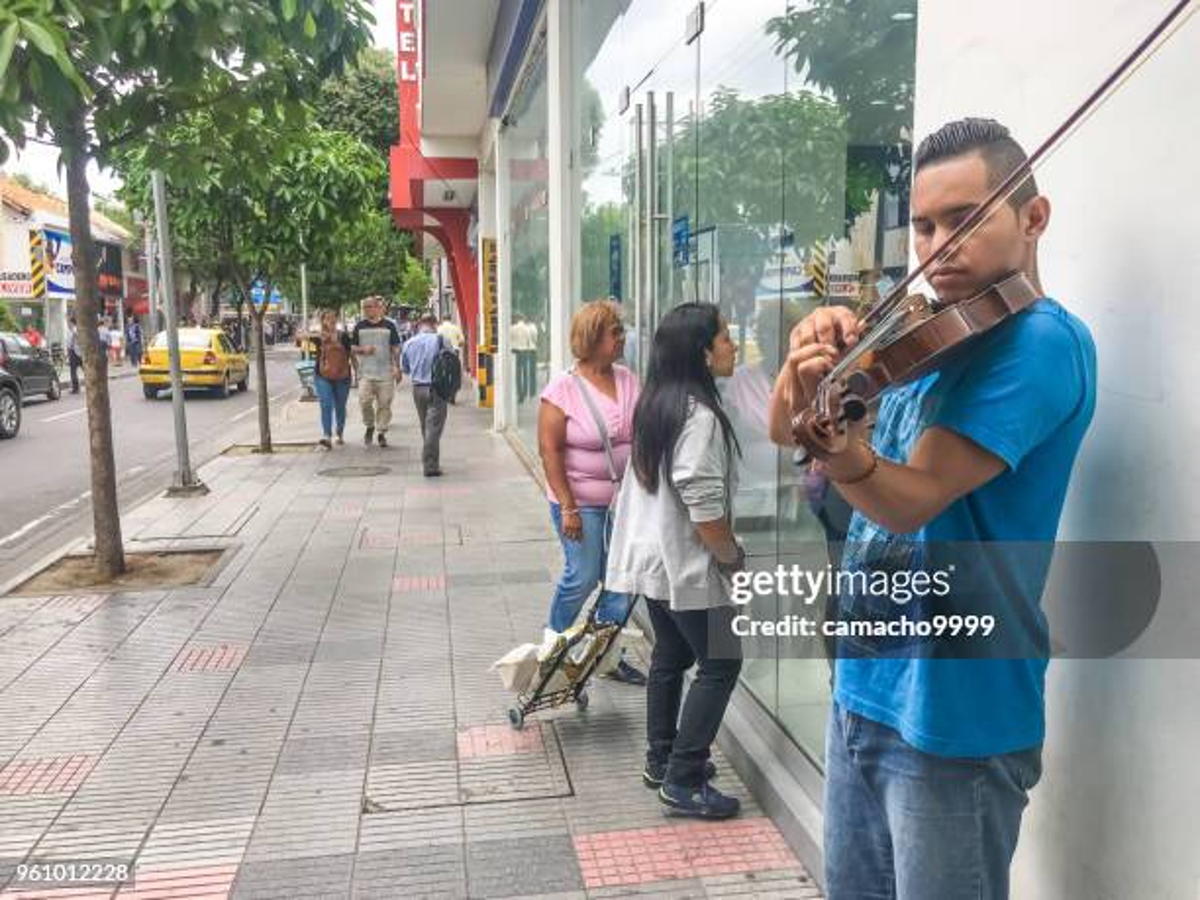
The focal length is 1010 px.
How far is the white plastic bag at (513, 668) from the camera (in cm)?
383.4
